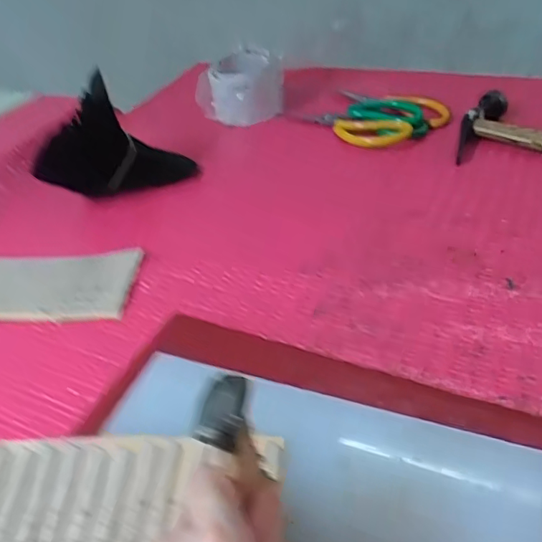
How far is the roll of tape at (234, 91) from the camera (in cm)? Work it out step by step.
Opposite edges: (196, 87), (283, 87)
True size ≈ 11.8 cm
Size in pixels = 283 − 196 = 87 px
Focal length ≈ 540 px
Depth = focal length × true size / size in pixels = 540 × 11.8 / 87 = 73.2 cm
